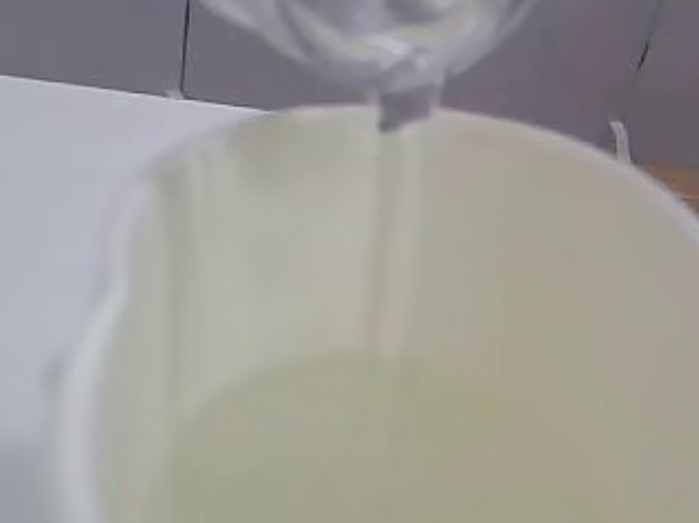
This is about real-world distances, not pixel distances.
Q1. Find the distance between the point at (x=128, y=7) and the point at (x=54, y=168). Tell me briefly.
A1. I'd say 3.9 ft.

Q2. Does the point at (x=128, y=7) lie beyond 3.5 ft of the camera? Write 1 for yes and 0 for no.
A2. 1

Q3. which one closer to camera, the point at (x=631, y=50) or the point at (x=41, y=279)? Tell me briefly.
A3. Looks like the point at (x=41, y=279).

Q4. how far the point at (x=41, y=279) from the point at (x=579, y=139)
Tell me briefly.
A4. Around 5.2 ft, point to point.

